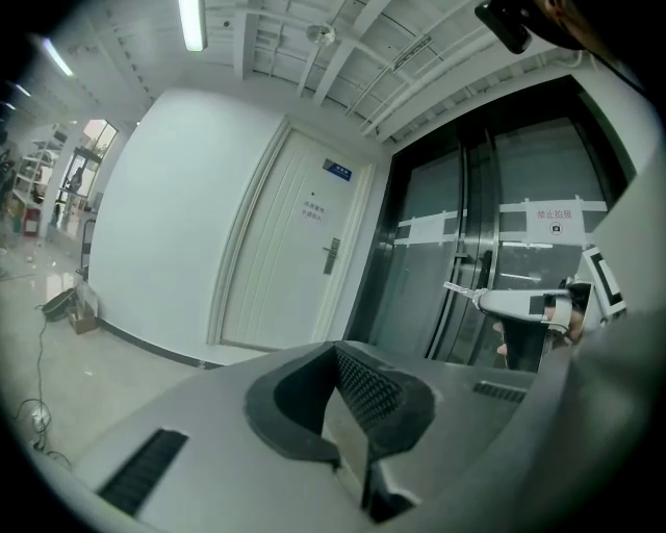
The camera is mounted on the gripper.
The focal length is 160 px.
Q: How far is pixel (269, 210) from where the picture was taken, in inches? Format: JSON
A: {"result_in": 47.5}
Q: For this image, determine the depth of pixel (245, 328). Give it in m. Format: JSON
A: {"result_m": 1.197}
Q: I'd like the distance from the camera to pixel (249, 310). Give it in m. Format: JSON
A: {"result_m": 1.205}
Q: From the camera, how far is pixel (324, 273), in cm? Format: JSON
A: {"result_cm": 142.4}
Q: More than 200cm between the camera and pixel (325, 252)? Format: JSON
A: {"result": false}
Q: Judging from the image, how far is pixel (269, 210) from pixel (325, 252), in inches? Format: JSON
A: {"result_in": 23.7}
